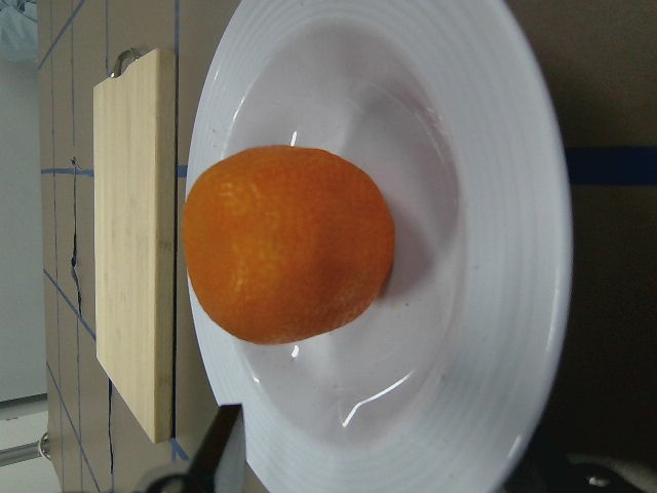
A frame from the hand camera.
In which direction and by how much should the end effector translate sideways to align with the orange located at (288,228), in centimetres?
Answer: It comes to 2.4 cm left.
